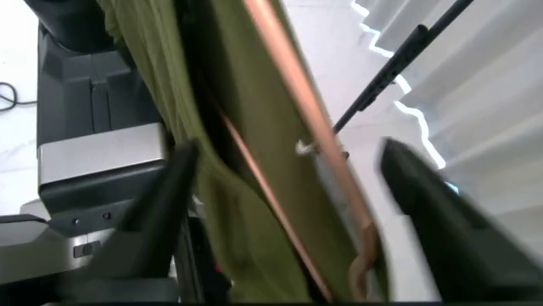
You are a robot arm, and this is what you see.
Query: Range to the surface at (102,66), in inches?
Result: 13.9
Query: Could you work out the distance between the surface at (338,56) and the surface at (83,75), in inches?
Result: 53.3
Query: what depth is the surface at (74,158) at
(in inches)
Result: 12.1
